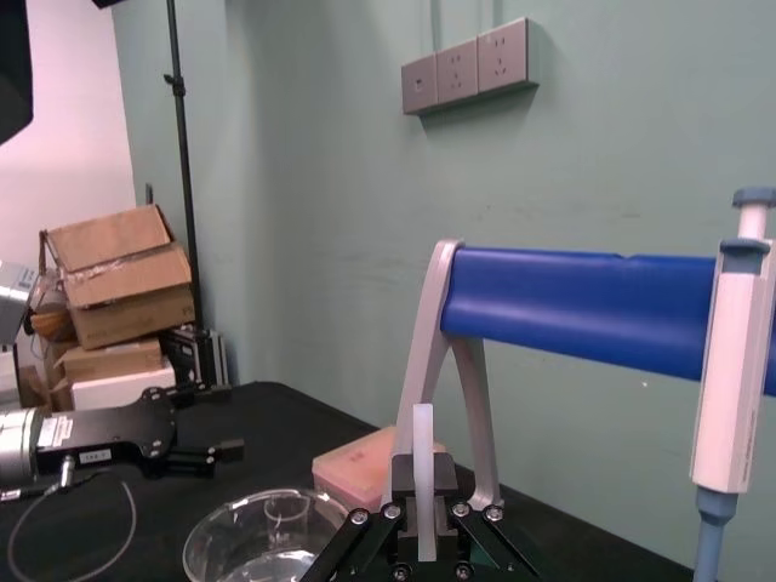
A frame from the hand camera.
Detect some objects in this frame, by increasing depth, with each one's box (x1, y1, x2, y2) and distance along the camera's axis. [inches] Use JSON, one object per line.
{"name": "clear glass bowl", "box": [183, 489, 348, 582], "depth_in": 12.4}
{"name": "wall power socket", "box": [478, 18, 537, 92], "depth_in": 27.7}
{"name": "wall power socket", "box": [436, 39, 478, 104], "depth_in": 30.3}
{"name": "wall power socket", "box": [401, 53, 438, 114], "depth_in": 32.8}
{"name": "cardboard box", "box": [56, 338, 162, 383], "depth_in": 60.9}
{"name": "white box", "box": [72, 359, 176, 410], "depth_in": 61.2}
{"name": "cardboard box", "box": [41, 206, 194, 349], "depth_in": 64.1}

